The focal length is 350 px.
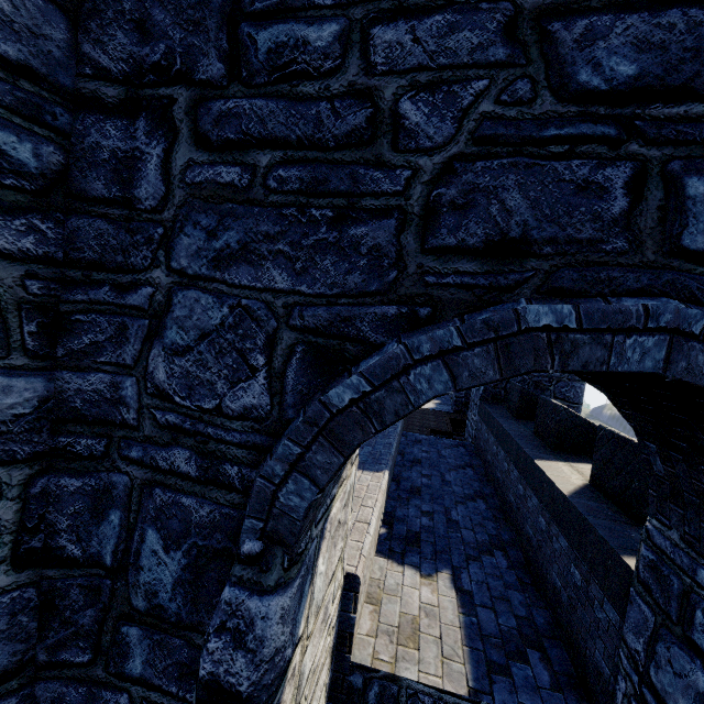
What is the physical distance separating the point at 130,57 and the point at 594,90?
2.34 metres

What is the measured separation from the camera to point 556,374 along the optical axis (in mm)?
12477

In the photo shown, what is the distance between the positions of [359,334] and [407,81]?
121cm

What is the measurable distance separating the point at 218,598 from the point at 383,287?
193 centimetres

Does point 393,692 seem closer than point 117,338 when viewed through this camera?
No

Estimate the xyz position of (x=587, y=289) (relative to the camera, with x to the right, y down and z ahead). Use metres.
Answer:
(1.03, -0.27, 1.54)

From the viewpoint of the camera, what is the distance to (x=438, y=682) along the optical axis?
3.84 m

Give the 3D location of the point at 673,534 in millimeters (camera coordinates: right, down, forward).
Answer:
(2721, 1539, 2977)

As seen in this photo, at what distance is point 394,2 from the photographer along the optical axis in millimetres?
1656

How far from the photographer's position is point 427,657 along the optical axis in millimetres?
4117

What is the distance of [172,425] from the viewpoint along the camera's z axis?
1982 millimetres

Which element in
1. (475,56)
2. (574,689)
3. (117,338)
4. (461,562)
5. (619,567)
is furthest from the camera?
(461,562)

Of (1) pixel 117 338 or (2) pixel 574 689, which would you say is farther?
(2) pixel 574 689

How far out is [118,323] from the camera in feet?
6.64

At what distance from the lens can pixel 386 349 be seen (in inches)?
65.3

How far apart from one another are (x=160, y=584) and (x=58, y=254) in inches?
76.7

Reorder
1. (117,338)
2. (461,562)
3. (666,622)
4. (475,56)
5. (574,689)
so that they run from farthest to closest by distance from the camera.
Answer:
(461,562) > (574,689) > (666,622) > (117,338) > (475,56)

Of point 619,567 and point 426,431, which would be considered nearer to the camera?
point 619,567

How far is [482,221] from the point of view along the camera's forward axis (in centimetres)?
161

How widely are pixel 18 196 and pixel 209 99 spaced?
1.08 m

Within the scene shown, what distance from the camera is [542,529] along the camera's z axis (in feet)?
18.9

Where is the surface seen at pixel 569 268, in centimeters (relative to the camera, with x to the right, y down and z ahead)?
(96, -37, 155)

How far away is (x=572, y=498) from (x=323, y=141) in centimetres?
559
